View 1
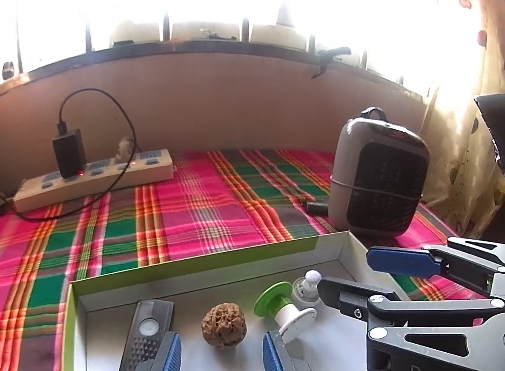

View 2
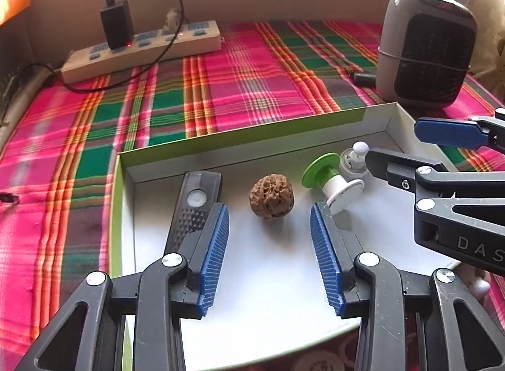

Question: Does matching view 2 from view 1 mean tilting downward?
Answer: yes

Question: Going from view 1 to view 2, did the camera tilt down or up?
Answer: down

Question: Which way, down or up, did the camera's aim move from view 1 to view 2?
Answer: down

